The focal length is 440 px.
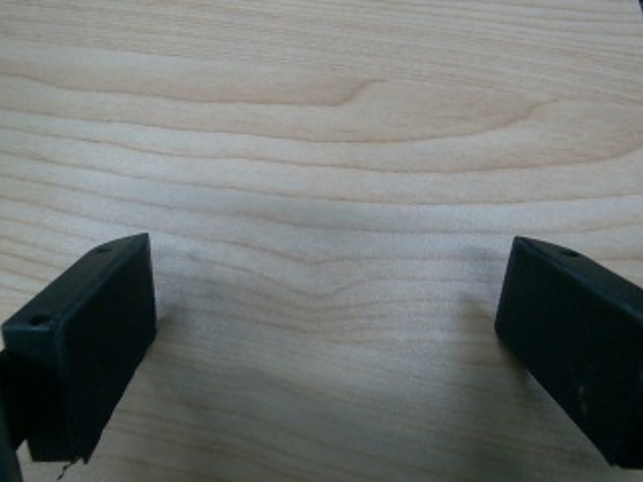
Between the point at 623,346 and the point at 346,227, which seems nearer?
the point at 623,346

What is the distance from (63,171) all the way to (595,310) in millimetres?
127

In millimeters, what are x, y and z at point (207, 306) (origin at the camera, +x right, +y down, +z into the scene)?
(-27, 16, 102)

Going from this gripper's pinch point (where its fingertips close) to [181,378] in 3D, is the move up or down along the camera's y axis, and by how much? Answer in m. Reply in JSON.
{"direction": "down", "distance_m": 0.024}

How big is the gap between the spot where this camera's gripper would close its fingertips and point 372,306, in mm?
18

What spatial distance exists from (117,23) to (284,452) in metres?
0.148

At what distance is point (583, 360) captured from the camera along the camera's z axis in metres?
0.073

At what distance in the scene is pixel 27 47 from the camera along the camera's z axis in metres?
0.139

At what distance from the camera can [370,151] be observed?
5.01 inches

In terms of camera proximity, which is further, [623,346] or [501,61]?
[501,61]

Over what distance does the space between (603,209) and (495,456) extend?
73mm

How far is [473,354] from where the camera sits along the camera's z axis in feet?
0.335

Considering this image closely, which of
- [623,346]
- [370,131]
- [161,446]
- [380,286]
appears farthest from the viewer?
[370,131]

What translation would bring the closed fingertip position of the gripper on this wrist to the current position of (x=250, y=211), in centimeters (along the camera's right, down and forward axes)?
(-1.8, -1.4, 0.2)

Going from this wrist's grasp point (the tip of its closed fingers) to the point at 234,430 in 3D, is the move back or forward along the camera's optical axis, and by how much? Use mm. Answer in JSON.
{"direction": "back", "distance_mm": 23}

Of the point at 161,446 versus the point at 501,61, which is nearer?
the point at 161,446

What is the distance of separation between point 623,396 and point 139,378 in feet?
0.288

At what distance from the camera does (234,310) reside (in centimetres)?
10.2

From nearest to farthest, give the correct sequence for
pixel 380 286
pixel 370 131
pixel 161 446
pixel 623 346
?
pixel 623 346 < pixel 161 446 < pixel 380 286 < pixel 370 131

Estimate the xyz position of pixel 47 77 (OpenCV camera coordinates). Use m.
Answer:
(-0.088, -0.053, 0.133)

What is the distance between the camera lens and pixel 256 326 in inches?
3.97

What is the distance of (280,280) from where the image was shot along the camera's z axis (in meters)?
0.107

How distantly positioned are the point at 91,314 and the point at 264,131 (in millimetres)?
80

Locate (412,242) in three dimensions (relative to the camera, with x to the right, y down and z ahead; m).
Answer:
(0.023, 0.000, 0.114)

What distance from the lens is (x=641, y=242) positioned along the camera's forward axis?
119 mm

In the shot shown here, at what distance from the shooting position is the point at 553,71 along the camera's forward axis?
0.147m

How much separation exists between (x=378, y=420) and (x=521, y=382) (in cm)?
3.3
